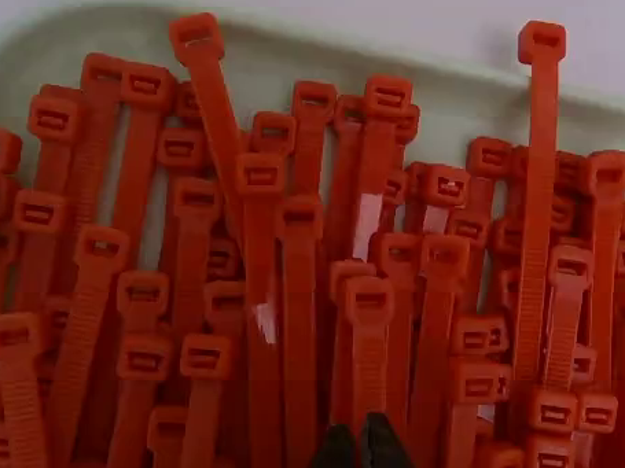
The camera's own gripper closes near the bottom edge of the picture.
> Before approaching the pale green tray at (453,84), how far must I move horizontally and vertically to be lined up in cm? Reply in plain English.
Centering the claw on the pale green tray at (453,84) means moving it 2.1 cm right and 5.4 cm up.
> Project the fingertip-to-pale green tray at (453,84) vector onto the approach axis: how long is it in cm? Reply in plain English.
Along the tool axis, the pale green tray at (453,84) sits beyond the tool tip by 5.3 cm.
